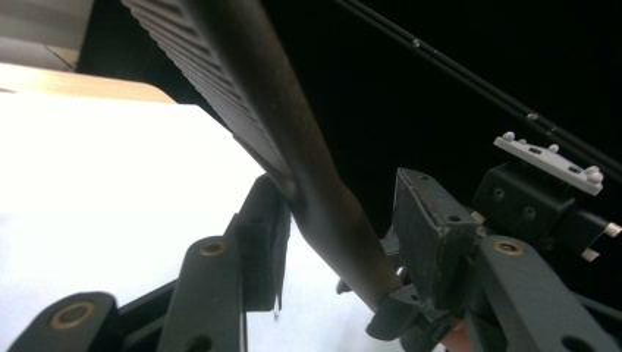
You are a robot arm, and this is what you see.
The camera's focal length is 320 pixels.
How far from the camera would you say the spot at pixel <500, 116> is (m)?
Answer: 0.899
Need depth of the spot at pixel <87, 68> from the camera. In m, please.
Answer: 1.147
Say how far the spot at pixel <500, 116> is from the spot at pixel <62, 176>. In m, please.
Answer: 0.995
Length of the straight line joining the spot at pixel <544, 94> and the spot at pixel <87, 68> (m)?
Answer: 1.482
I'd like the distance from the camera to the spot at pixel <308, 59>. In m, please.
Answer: 1.057
